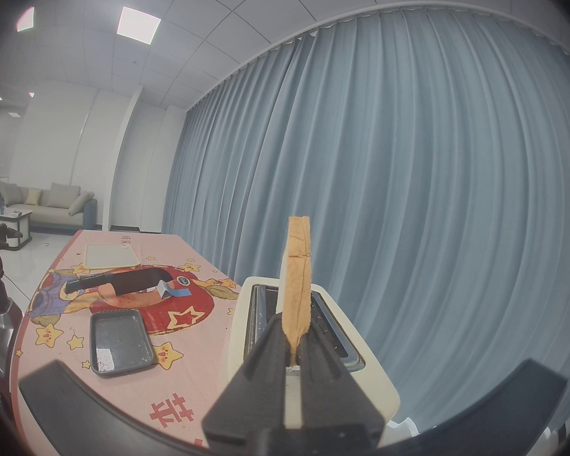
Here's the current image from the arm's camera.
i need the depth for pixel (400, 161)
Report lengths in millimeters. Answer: about 680 millimeters
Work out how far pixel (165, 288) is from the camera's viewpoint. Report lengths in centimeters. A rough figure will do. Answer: about 37 centimeters
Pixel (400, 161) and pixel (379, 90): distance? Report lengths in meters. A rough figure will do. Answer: about 0.46 meters
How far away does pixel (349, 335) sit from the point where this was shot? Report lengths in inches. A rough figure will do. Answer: about 6 inches
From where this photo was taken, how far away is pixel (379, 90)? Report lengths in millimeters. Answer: about 709 millimeters
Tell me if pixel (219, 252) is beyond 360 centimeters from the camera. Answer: nope
